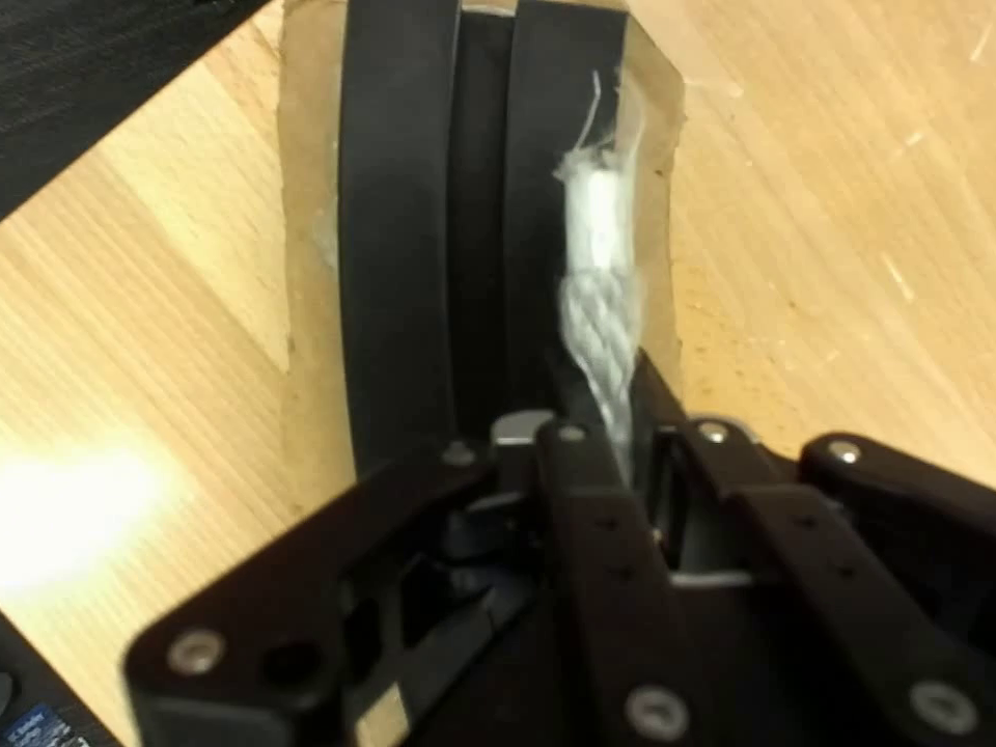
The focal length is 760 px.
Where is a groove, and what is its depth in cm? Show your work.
Location: (478, 208)
Endpoints: (446, 225), (502, 225)
Apparent size = 502 − 446 = 56 px
Actual size ≈ 1.3 cm
Distance = focal length × actual size ÷ apparent size = 760 × 1.3 ÷ 56 = 17.6 cm
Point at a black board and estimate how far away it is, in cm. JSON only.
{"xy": [398, 208], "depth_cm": 16.7}
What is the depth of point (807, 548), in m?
0.092
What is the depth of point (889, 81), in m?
0.239
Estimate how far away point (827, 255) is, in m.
0.251
